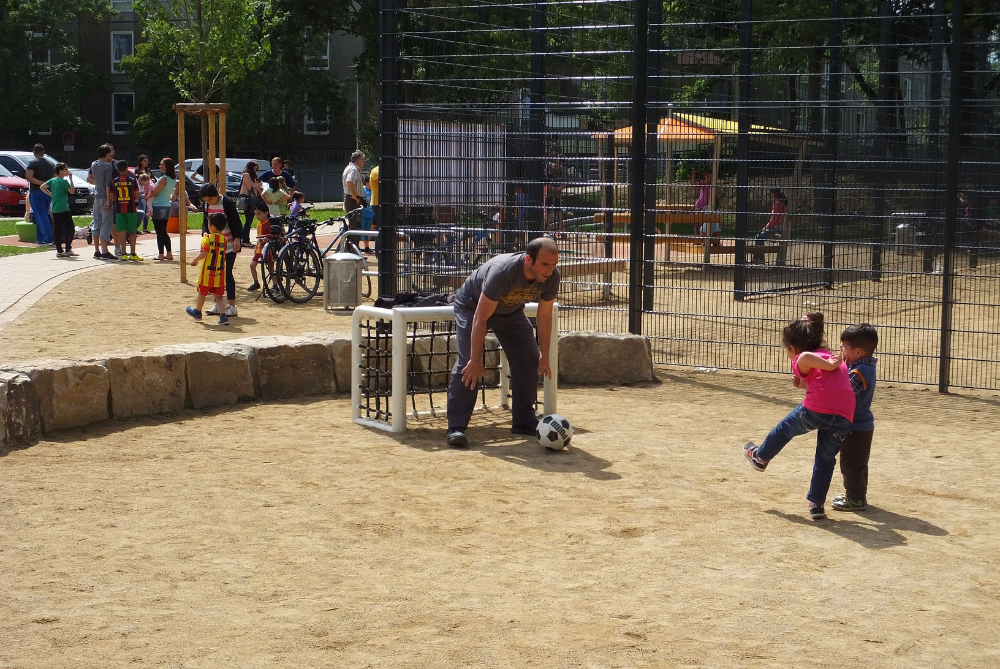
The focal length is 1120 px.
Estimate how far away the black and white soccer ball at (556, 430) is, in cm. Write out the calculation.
Edges: (536, 432), (573, 432)
Actual size ≈ 23.4 cm
Size in pixels = 573 - 536 = 37 px
Distance = focal length × actual size / size in pixels = 1120 × 23.4 / 37 = 708.3 cm
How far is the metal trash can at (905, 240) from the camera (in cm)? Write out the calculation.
Edges: (905, 223), (905, 254)
Actual size ≈ 37.1 cm
Size in pixels = 254 - 223 = 31 px
Distance = focal length × actual size / size in pixels = 1120 × 37.1 / 31 = 1340.4 cm
